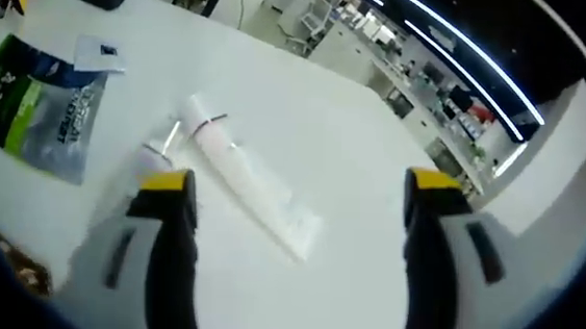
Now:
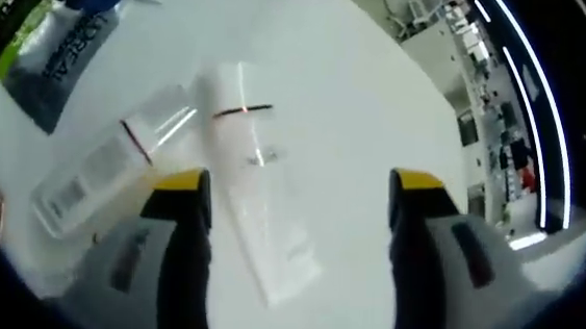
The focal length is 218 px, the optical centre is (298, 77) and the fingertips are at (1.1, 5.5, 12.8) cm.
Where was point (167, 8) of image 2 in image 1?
[131, 74]
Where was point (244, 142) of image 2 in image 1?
[218, 141]
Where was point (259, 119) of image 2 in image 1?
[223, 124]
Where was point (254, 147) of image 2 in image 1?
[227, 143]
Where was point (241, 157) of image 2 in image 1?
[222, 153]
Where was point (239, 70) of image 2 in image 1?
[194, 97]
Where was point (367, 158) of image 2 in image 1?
[323, 138]
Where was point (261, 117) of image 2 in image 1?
[224, 123]
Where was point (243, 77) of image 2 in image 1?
[198, 101]
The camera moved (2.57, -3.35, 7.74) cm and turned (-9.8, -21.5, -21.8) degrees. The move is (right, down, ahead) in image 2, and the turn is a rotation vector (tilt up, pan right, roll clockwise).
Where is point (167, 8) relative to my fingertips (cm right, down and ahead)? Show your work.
Match in image 1: (131, 74)
Lens distortion: too large to triangulate
Estimated depth: about 14.9 cm
Right of the camera: about -10.7 cm
Down from the camera: about -5.7 cm
From the fingertips = (right, down, depth) - fingertips = (-10.7, -5.7, 14.9) - (1.1, 5.5, 12.8) = (-11.8, -11.2, 2.1) cm
Would the fingertips close on that exact spot? no
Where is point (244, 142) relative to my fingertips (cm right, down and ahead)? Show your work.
Match in image 1: (218, 141)
Lens distortion: small
With the camera's turn undone = (218, 141) rotated by (9.8, 21.5, 21.8) degrees = (293, 83)
Shift in y = 83 - 142 = -59 px
Pixels from centre = 83 - 77 = 6 px
Depth = (focal length * move down - pixels from centre * move ahead) / shift = (218 * (-3.35) - 6 * 7.74) / (-59) = (-730.3 - 46.44) / (-59) = -776.74 / (-59) = 13.2 cm
Right of the camera: about -3.4 cm
Down from the camera: about 4.1 cm
From the fingertips = (right, down, depth) - fingertips = (-3.4, 4.1, 13.2) - (1.1, 5.5, 12.8) = (-4.5, -1.4, 0.4) cm
Would the fingertips close on that exact spot? maybe
